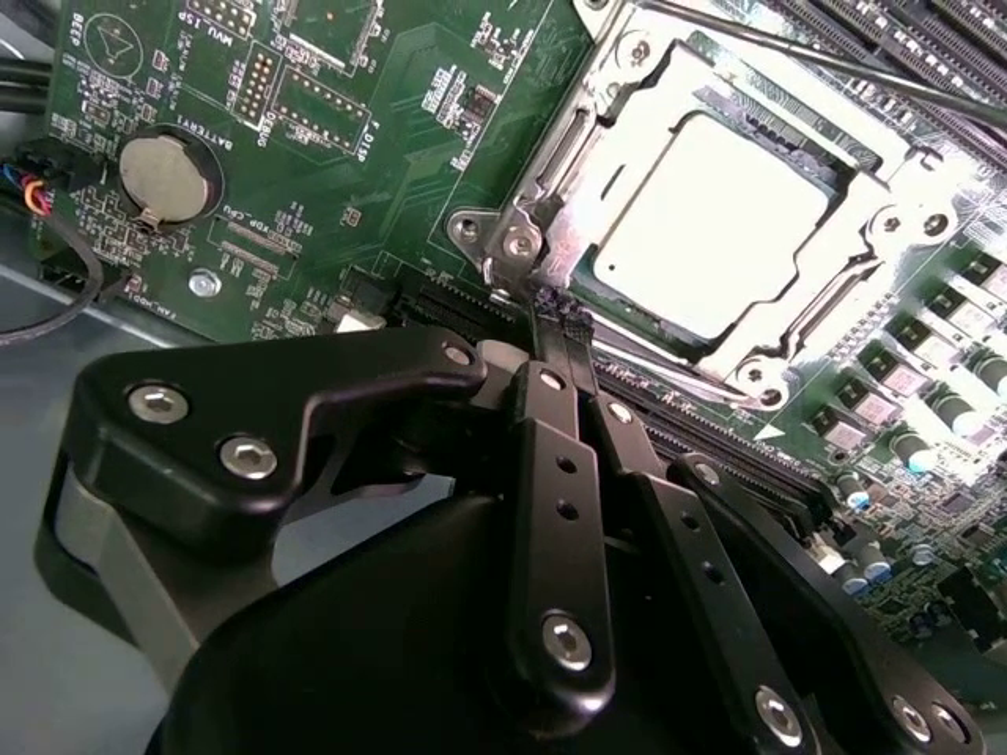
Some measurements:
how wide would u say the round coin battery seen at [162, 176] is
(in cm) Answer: 2.3 centimeters
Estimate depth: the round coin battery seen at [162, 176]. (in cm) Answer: 14.0 centimeters
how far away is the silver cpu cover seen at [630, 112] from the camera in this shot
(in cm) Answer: 12.8 centimeters
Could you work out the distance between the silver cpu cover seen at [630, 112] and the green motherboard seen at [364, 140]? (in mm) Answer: 59 millimeters
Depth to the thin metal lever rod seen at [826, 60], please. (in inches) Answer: 4.9 inches
